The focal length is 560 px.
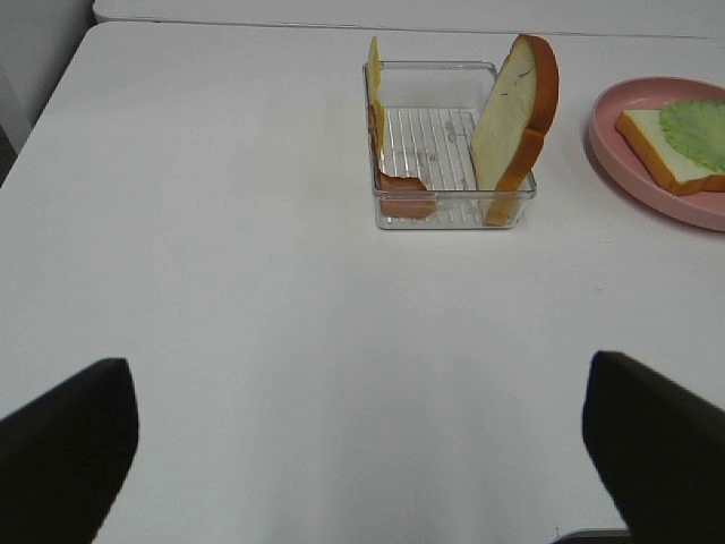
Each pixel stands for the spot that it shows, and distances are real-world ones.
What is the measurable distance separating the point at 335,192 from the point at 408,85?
0.511ft

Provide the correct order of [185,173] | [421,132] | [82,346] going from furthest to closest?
[421,132] → [185,173] → [82,346]

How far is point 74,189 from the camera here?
0.49 m

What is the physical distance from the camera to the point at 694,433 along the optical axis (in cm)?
8.7

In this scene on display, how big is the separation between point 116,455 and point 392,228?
37.9 cm

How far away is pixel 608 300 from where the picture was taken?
441 mm

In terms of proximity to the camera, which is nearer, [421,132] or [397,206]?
[397,206]

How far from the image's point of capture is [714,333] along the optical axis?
1.396 feet

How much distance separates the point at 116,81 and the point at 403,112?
0.30m

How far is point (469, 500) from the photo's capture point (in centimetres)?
33.5

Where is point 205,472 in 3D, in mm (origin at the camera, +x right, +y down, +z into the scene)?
(-93, 135, 338)

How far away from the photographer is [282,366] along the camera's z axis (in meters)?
0.39

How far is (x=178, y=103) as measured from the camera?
0.57 meters

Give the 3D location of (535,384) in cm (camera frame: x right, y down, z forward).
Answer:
(12.1, 9.5, 38.9)

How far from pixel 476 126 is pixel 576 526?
1.245 feet

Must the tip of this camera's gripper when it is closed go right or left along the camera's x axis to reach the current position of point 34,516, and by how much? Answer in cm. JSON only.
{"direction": "left", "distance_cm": 4.9}

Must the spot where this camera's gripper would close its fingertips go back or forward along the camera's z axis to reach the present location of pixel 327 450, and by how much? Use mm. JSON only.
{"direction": "forward", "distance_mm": 229}

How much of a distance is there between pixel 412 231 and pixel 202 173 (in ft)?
0.65

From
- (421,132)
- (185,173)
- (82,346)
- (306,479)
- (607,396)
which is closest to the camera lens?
(607,396)

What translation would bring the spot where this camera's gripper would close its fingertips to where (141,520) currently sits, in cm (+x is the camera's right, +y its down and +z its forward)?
(-12.4, 12.3, 19.8)

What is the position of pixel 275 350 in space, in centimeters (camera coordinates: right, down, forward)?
(-6.0, 7.3, 39.5)

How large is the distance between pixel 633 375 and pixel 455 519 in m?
0.26

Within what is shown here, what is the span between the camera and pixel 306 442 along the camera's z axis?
353 mm

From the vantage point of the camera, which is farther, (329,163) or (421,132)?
(421,132)

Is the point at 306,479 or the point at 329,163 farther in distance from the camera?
the point at 329,163

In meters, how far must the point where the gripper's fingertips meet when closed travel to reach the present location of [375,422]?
0.26

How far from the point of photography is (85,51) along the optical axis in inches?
24.64
